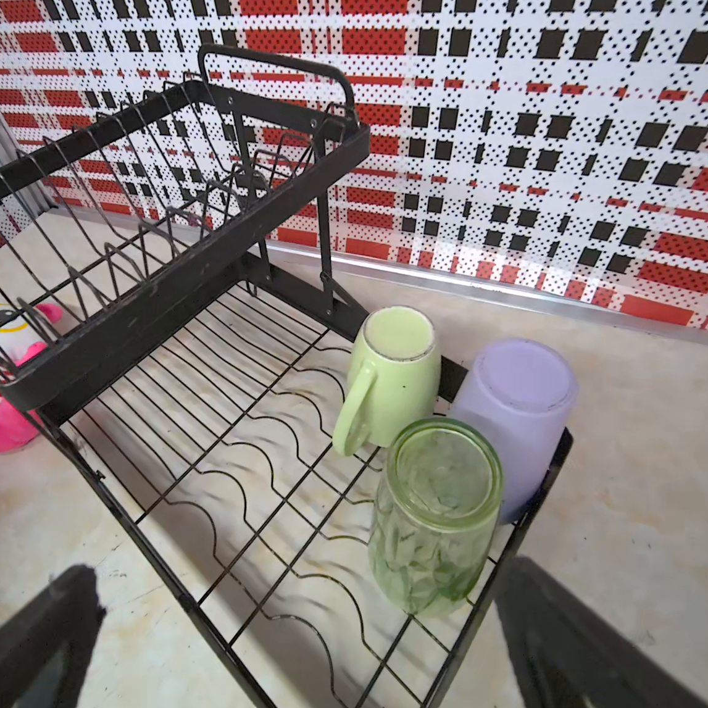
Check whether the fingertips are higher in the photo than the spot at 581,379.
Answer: no
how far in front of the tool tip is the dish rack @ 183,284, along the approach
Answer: 14.9cm
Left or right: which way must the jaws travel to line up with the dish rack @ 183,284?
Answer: left
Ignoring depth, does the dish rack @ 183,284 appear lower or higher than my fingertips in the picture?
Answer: higher
